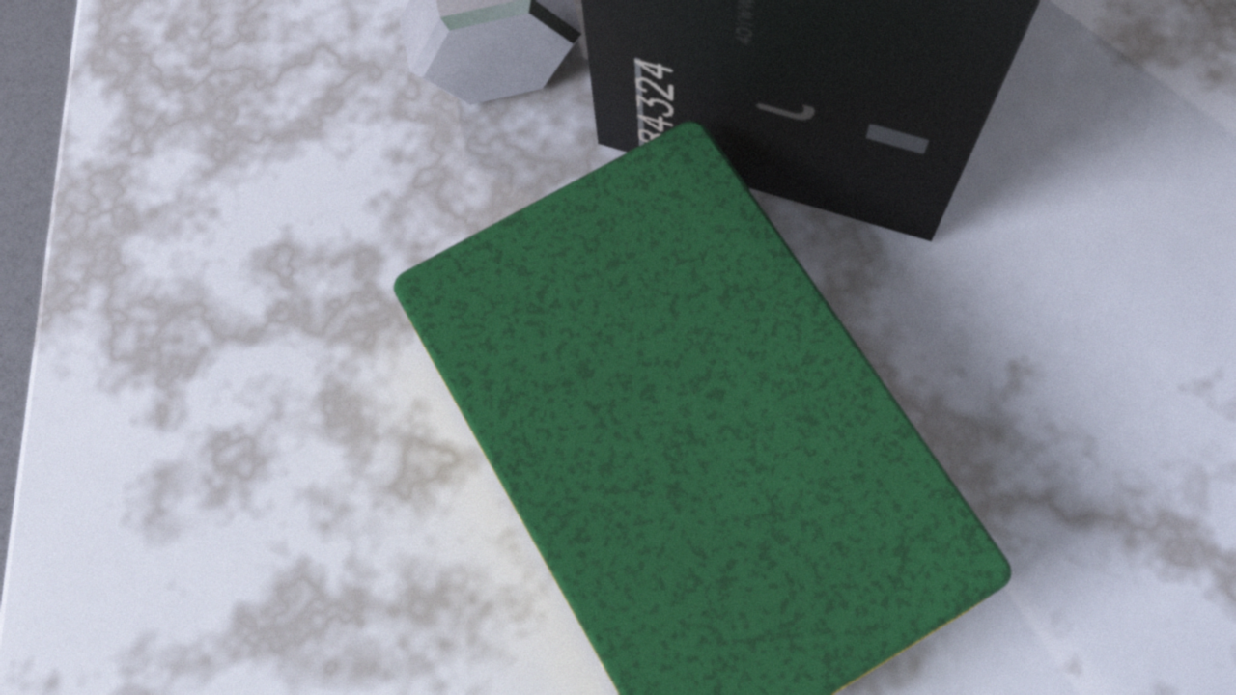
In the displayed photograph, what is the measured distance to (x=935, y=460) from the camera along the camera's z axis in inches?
8.27

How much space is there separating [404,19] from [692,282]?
88mm

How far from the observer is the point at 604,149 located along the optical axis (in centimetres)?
26.6

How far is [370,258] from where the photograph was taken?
259mm

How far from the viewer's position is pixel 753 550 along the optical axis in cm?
20.6

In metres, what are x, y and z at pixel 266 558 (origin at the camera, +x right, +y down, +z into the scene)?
(-0.067, 0.040, 0.238)

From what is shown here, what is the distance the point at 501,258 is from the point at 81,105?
114mm

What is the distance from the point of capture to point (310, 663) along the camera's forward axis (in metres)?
0.231

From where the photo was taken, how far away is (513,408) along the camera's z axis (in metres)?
0.216

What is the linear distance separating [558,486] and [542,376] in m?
0.020

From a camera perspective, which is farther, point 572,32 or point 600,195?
point 572,32

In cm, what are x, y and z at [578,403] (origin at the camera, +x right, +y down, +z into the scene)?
(-0.7, 1.0, 21.6)

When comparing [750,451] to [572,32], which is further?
[572,32]

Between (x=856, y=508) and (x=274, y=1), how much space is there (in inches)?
6.83

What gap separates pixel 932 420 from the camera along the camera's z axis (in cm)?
24.2

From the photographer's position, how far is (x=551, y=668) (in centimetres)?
22.9

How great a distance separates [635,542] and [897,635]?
0.146 feet

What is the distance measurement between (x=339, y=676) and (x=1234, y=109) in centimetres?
21.3

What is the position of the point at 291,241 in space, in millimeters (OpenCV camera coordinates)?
(-68, -22, 261)

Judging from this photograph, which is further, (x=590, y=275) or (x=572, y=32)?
(x=572, y=32)

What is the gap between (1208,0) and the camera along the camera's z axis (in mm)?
272
